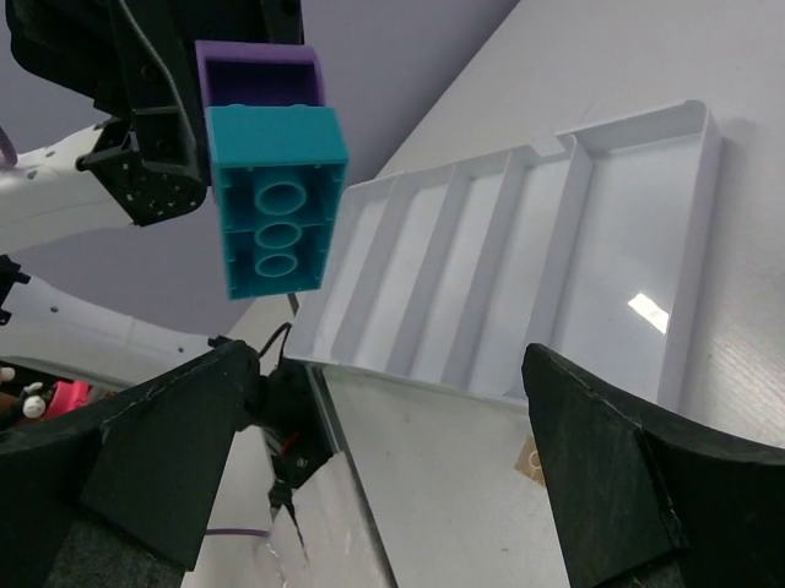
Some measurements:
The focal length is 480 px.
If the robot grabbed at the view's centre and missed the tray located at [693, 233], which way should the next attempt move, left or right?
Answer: right
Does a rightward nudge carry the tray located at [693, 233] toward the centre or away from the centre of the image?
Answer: away from the centre
